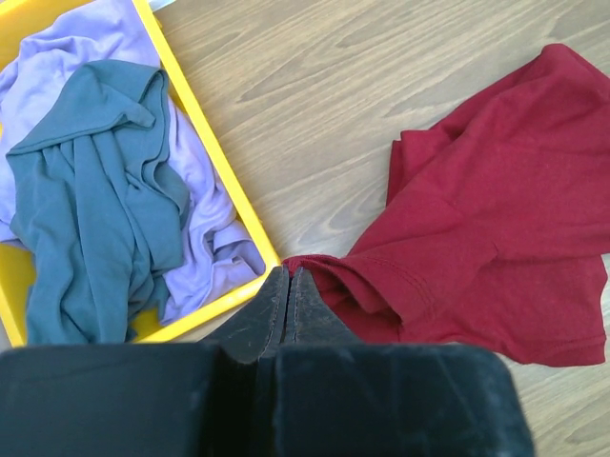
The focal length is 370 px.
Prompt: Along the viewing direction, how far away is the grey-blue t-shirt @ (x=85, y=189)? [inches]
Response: 13.0in

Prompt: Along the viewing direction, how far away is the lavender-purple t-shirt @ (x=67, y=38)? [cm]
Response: 39.5cm

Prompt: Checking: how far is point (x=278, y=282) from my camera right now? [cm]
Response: 12.3cm

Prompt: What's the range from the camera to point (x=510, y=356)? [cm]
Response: 34.1cm

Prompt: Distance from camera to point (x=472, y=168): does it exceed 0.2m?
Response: Yep

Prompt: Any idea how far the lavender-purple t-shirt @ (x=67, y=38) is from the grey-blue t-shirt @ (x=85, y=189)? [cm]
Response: 19.1cm

